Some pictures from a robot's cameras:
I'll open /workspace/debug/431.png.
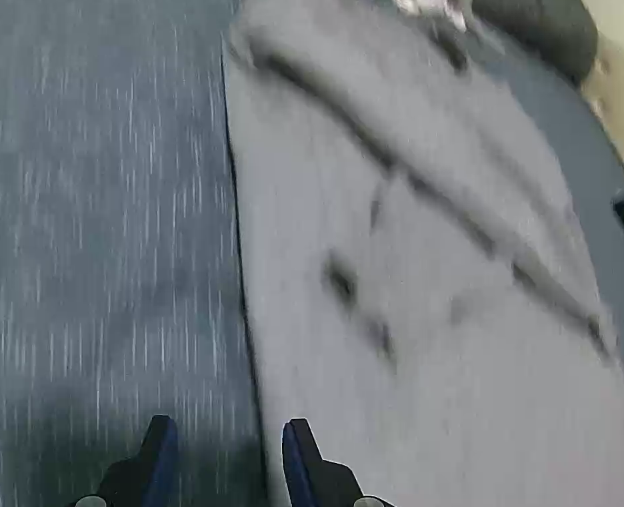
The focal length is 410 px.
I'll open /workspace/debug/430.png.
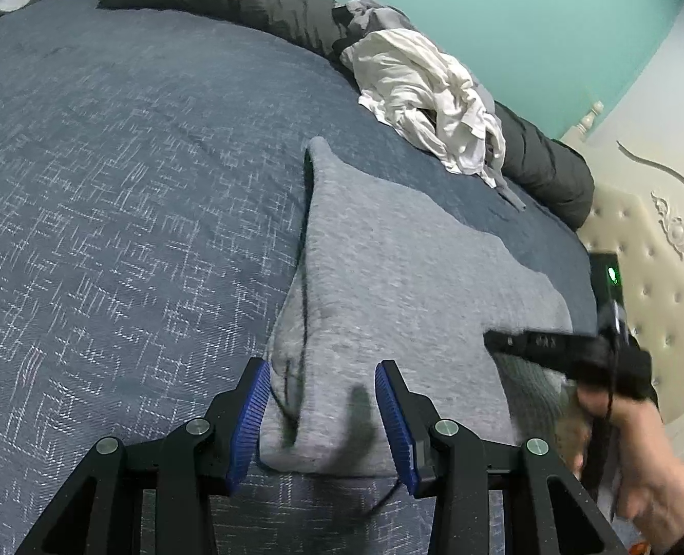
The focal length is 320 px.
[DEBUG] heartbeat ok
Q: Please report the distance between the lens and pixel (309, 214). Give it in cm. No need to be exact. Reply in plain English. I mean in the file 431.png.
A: Around 23 centimetres.
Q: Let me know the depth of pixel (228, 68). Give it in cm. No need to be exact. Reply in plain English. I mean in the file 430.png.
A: It's roughly 37 centimetres from the lens.
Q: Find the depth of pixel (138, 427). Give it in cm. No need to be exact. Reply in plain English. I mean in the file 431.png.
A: It's 14 centimetres away.
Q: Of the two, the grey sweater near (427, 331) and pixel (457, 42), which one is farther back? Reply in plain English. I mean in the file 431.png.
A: Pixel (457, 42), it's more distant.
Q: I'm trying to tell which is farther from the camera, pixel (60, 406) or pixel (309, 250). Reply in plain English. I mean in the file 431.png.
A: Pixel (309, 250), by depth.
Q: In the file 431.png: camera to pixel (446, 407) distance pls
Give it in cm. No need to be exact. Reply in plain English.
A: 22 centimetres or so.
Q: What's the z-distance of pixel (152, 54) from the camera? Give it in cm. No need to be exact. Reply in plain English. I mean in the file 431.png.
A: Pixel (152, 54) sits about 24 centimetres away.
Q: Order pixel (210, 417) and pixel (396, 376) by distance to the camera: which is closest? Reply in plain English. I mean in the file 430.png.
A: Pixel (210, 417), I think.
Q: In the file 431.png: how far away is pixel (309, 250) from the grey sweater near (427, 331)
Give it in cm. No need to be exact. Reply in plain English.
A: Somewhere around 8 centimetres.
